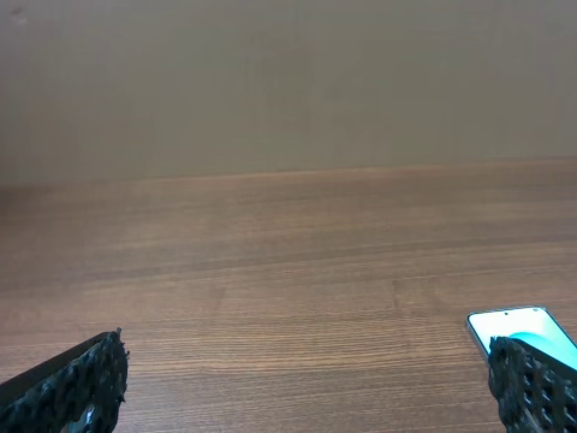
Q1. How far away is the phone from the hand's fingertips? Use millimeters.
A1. 285 millimetres

